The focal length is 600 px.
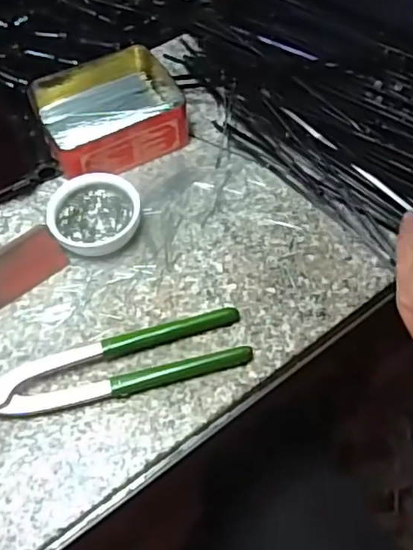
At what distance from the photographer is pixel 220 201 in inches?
19.88

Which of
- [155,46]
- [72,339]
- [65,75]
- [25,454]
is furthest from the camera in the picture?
[155,46]

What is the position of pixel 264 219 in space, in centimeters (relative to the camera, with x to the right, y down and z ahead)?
(4.8, -4.6, 49.3)

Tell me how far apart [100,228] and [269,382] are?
7.14 inches

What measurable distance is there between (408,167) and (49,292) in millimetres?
304

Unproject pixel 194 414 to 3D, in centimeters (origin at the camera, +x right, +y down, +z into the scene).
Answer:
(-0.8, 9.2, 40.8)

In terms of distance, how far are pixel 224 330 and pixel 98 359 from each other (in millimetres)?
92

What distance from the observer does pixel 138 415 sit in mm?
409

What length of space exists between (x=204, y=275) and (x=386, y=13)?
0.923ft

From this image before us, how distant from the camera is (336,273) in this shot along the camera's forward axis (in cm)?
46.4

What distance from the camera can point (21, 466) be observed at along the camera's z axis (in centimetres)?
39.5

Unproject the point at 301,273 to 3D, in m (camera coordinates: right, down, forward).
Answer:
(0.073, -0.002, 0.465)

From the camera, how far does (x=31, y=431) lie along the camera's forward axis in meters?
0.406

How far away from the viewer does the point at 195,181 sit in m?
0.521

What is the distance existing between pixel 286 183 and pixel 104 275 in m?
0.175

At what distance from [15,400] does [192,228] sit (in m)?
0.187

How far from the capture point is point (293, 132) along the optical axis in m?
0.516

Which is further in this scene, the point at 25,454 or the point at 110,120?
the point at 110,120

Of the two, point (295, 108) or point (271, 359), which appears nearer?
point (271, 359)

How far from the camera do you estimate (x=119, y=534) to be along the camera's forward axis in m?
0.964

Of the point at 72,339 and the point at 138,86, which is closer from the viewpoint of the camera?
the point at 72,339

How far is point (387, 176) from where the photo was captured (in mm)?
490

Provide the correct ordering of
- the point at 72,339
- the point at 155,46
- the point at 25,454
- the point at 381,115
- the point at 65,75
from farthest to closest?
the point at 155,46, the point at 65,75, the point at 381,115, the point at 72,339, the point at 25,454
